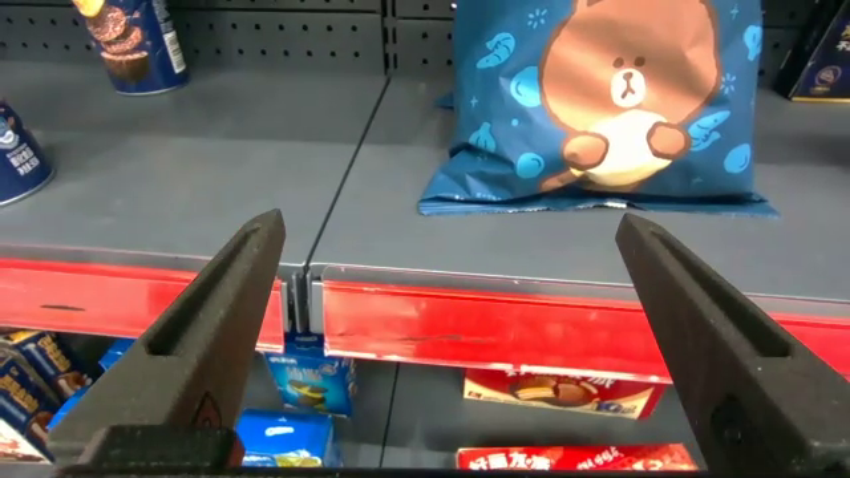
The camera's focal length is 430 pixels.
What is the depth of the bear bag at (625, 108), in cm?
22.7
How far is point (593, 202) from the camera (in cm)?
26.2
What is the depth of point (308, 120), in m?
0.36
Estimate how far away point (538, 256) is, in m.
0.23
